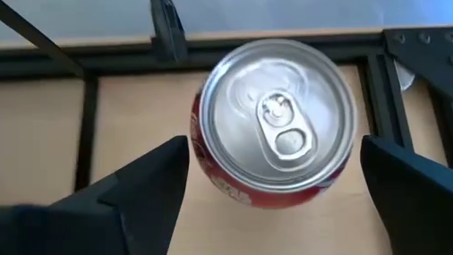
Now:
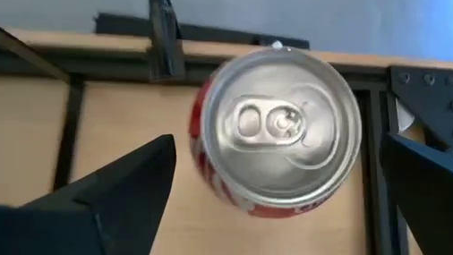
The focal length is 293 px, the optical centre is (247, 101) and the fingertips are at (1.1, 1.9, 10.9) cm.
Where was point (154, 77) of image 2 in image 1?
[160, 64]
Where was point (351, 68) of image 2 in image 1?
[346, 36]
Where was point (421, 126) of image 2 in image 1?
[422, 82]
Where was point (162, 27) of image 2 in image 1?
[164, 18]
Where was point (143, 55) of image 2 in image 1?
[149, 46]
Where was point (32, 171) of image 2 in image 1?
[56, 166]
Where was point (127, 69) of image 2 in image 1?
[136, 60]
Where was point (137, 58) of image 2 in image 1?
[144, 49]
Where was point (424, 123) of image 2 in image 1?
[425, 78]
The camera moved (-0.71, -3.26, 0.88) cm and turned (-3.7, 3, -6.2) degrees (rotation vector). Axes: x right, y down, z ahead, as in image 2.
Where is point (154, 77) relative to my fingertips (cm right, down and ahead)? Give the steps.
In image 1: (160, 64)
Lens distortion: small
With the camera's turn undone = (160, 64) rotated by (3.7, -3, 6.2) degrees = (148, 33)
Disparity in y = 33 − 77 = -44 px
Pixels from centre = 33 − 101 = -68 px
Depth = (focal length × move down − pixels from centre × move ahead) / disparity = (293 × (-3.26) − (-68) × 0.88) / (-44) = (-955.18 − (-59.84)) / (-44) = -895.34 / (-44) = 20.3 cm
Right of the camera = (x − centre x) × depth / focal length = (154 − 247) × 20.3 / 293 = -6.4 cm
Down from the camera = (y − centre y) × depth / focal length = (77 − 101) × 20.3 / 293 = -1.7 cm
Offset = (right, down, depth) − fingertips = (-6.4, -1.7, 20.3) − (1.1, 1.9, 10.9) = (-7.5, -3.6, 9.4) cm
Between the fingers? no
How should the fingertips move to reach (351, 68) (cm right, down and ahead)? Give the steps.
In image 1: (346, 36)
Lens distortion: small
With the camera's turn undone = (346, 36) rotated by (3.7, -3, 6.2) degrees = (338, 27)
Disparity in y = 27 − 68 = -41 px
Pixels from centre = 27 − 101 = -74 px
Depth = (focal length × move down − pixels from centre × move ahead) / disparity = (293 × (-3.26) − (-74) × 0.88) / (-41) = (-955.18 − (-65.12)) / (-41) = -890.06 / (-41) = 21.7 cm
Right of the camera = (x − centre x) × depth / focal length = (351 − 247) × 21.7 / 293 = 7.7 cm
Down from the camera = (y − centre y) × depth / focal length = (68 − 101) × 21.7 / 293 = -2.4 cm
Offset = (right, down, depth) − fingertips = (7.7, -2.4, 21.7) − (1.1, 1.9, 10.9) = (6.6, -4.3, 10.8) cm
Between the fingers? no
